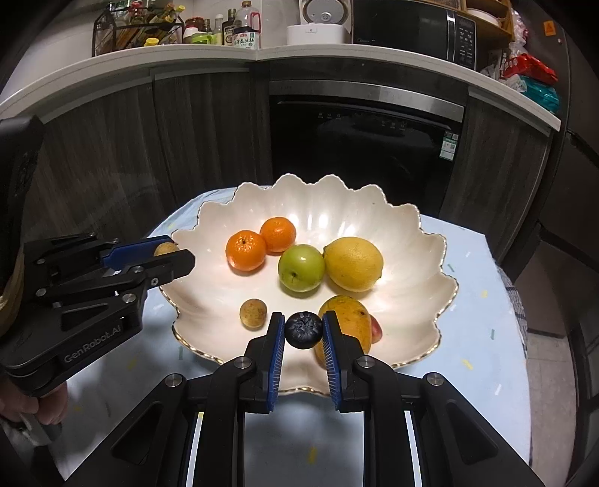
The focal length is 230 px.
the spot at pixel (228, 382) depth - 67mm.
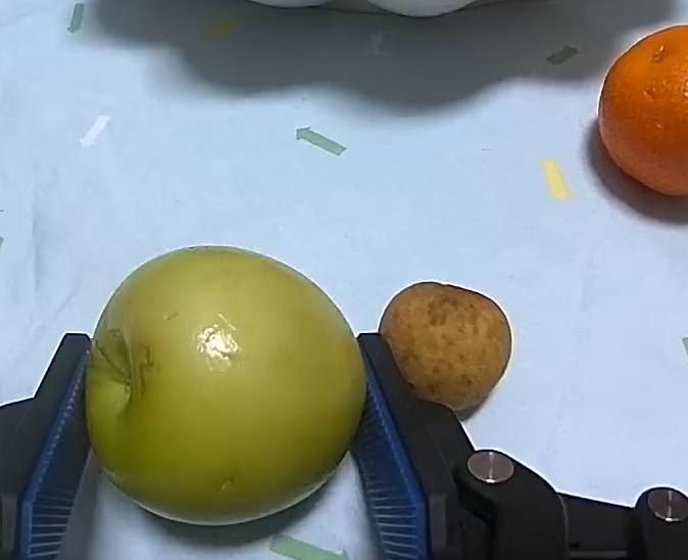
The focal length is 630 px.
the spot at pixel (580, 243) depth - 151mm.
